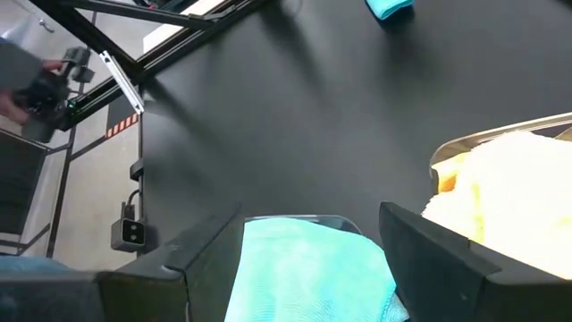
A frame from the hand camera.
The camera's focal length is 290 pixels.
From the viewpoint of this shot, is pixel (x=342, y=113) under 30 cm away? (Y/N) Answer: N.
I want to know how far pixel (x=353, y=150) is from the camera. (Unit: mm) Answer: Around 413 mm.
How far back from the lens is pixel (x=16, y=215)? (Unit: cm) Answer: The depth is 207.2 cm.
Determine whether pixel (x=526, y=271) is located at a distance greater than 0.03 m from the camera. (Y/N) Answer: Y.
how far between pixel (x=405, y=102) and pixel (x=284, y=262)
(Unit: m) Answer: That's roughly 0.297 m.
